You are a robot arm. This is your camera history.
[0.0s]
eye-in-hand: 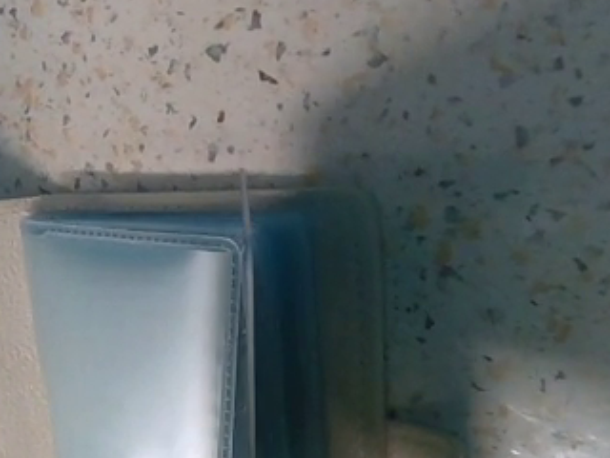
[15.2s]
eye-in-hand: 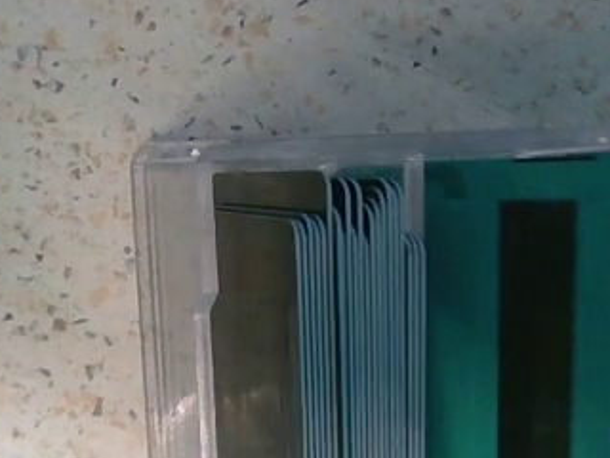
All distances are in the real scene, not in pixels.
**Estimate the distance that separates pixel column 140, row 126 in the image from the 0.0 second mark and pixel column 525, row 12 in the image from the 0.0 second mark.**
Pixel column 140, row 126 in the image from the 0.0 second mark and pixel column 525, row 12 in the image from the 0.0 second mark sit about 7.6 centimeters from each other.

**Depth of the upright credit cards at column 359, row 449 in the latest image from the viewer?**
The upright credit cards at column 359, row 449 in the latest image has a depth from the camera of 11.0 centimeters.

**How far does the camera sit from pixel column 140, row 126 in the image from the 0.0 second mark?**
The camera's distance to pixel column 140, row 126 in the image from the 0.0 second mark comes out to 15.0 centimeters.

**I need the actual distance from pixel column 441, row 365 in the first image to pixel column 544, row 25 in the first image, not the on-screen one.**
The actual distance between pixel column 441, row 365 in the first image and pixel column 544, row 25 in the first image is close to 5.5 centimeters.

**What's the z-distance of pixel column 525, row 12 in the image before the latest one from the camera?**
The scene depth at pixel column 525, row 12 in the image before the latest one is 11.3 centimeters.

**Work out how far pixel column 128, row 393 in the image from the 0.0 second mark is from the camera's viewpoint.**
Measured from the camera, pixel column 128, row 393 in the image from the 0.0 second mark is 13.6 centimeters away.

